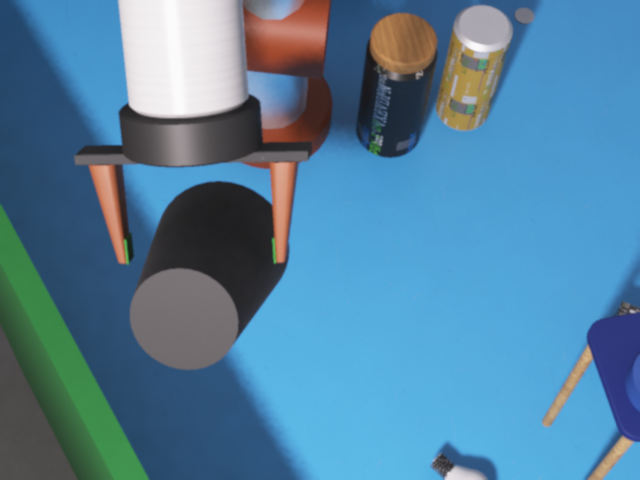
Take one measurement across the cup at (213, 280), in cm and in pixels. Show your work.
True size ≈ 7.5 cm
Edge pixels: (154, 237), (256, 312)
Size in the image = sqrt((256 - 154)^2 + (312 - 237)^2) = 127 px
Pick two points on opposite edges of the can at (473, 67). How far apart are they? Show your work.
True size ≈ 5.0 cm
Edge pixels: (446, 60), (499, 75)
Size in the image = sqrt((499 - 446)^2 + (75 - 60)^2) = 55 px
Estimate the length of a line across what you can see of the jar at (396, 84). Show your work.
True size ≈ 6.1 cm
Edge pixels: (362, 80), (429, 89)
Size in the image = sqrt((429 - 362)^2 + (89 - 80)^2) = 68 px
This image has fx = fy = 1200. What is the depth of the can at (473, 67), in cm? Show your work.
Distance from the camera = focal length * true size / size in the image = 1200 * 5.0 / 55 = 109.1 cm
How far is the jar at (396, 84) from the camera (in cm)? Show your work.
Distance from the camera = focal length * true size / size in the image = 1200 * 6.1 / 68 = 107.6 cm
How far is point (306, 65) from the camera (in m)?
1.016
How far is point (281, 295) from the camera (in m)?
1.082
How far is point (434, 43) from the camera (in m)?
1.038
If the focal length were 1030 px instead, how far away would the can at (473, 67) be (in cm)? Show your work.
Distance from the camera = focal length * true size / size in the image = 1030 * 5.0 / 55 = 93.6 cm
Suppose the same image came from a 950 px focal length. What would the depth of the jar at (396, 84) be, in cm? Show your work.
Distance from the camera = focal length * true size / size in the image = 950 * 6.1 / 68 = 85.2 cm
